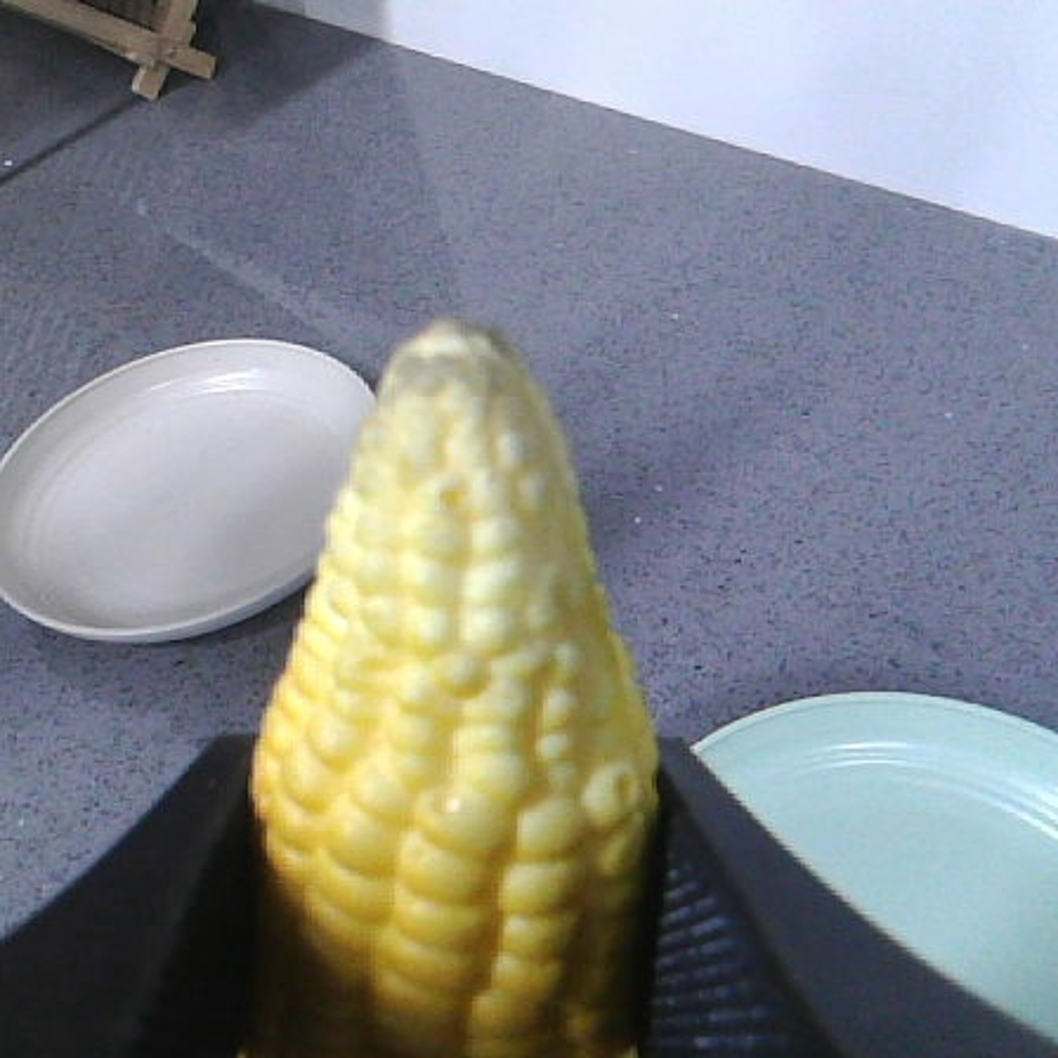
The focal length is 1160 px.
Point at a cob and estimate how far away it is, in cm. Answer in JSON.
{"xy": [454, 782], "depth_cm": 8.9}
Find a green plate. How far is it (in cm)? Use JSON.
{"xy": [974, 877], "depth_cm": 37.8}
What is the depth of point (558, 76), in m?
0.808
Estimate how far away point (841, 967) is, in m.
0.077
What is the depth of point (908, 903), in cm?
37.6
